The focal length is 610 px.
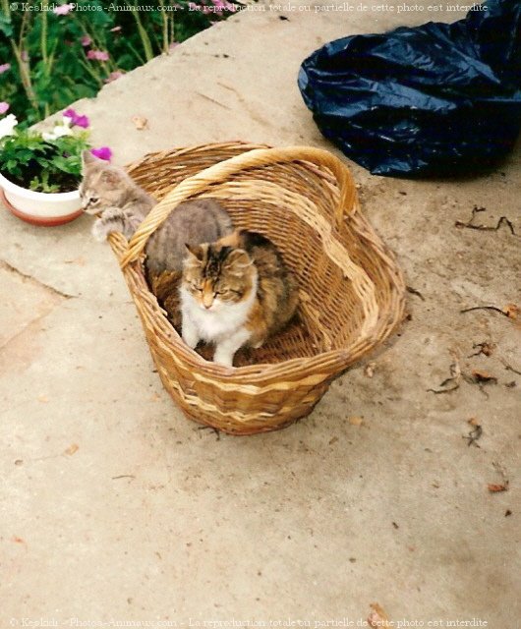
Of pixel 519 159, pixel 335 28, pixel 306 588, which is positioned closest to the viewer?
pixel 306 588

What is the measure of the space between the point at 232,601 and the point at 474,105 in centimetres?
232

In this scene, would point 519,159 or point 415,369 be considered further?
point 519,159

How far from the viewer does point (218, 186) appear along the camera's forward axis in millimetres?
2443

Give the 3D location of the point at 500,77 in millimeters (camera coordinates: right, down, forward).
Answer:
(1106, -1092, 2828)

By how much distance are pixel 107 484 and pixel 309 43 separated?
299cm

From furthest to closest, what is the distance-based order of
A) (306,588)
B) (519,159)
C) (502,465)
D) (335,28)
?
1. (335,28)
2. (519,159)
3. (502,465)
4. (306,588)

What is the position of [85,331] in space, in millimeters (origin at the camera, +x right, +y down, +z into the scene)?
(-680, 67, 2383)

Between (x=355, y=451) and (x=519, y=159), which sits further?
(x=519, y=159)

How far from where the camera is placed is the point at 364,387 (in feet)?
7.77

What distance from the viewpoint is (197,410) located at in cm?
198

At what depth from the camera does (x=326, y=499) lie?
6.72 feet

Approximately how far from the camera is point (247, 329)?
216 cm

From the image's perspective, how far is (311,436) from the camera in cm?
220

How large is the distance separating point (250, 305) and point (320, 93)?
4.89 feet

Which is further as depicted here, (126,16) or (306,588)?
(126,16)

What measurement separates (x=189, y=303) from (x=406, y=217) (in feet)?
4.47

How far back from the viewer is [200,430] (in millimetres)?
2158

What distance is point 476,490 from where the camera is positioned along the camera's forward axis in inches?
83.9

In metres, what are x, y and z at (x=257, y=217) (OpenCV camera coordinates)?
(-0.01, -0.40, 2.55)

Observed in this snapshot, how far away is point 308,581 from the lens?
1872mm

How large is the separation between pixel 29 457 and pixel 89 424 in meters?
0.22

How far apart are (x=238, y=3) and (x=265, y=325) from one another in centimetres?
304
